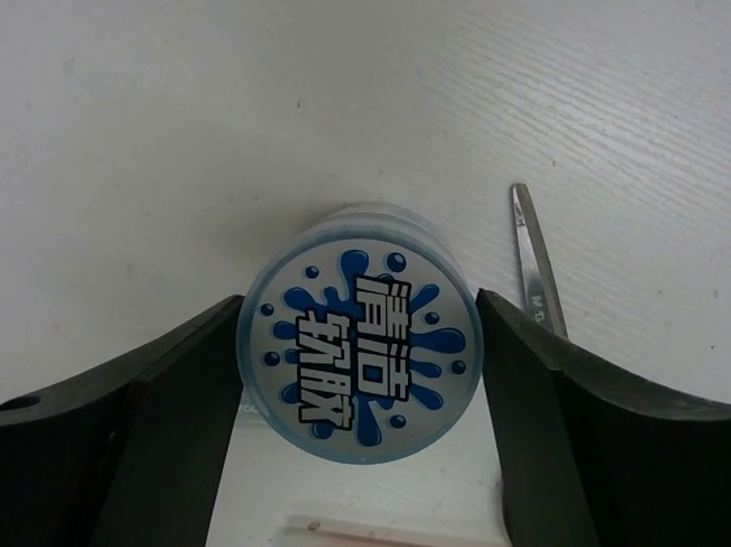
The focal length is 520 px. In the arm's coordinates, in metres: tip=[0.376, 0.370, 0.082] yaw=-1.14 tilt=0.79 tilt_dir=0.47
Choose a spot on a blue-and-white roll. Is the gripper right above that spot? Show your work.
Blue-and-white roll: at (360, 358)
Where the gripper would land: (363, 304)
Offset right in the picture ≈ 0.000 m
Offset up in the picture ≈ -0.010 m
Picture right, in the arm's axes = (cos(yaw), sin(yaw)) = (cos(-1.14), sin(-1.14)) = (0.418, -0.909)
Picture up, in the arm's axes = (-sin(yaw), cos(yaw)) = (0.909, 0.418)
Move = offset right × picture right + offset up × picture up = 0.000 × (0.418, -0.909) + (-0.010) × (0.909, 0.418) = (-0.009, -0.004) m
Goal = tip + move = (0.376, 0.370) + (-0.009, -0.004) = (0.367, 0.366) m
Length of the move = √((-0.009)² + (-0.004)²) = 0.010 m
Lined up (within 0.02 m)? 0.010 < 0.02, so yes
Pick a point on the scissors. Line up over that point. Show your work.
Scissors: at (536, 266)
Where the gripper would land: (363, 304)
Offset right in the picture ≈ 0.062 m
Offset up in the picture ≈ 0.005 m
Picture right, in the arm's axes = (cos(yaw), sin(yaw)) = (cos(-1.14), sin(-1.14)) = (0.418, -0.909)
Picture up, in the arm's axes = (-sin(yaw), cos(yaw)) = (0.909, 0.418)
Move = offset right × picture right + offset up × picture up = 0.062 × (0.418, -0.909) + 0.005 × (0.909, 0.418) = (0.030, -0.054) m
Goal = tip + move = (0.376, 0.370) + (0.030, -0.054) = (0.406, 0.316) m
Length of the move = √(0.030² + (-0.054)²) = 0.062 m
Lined up before moving (within 0.02 m)? 0.062 ≥ 0.02, so no
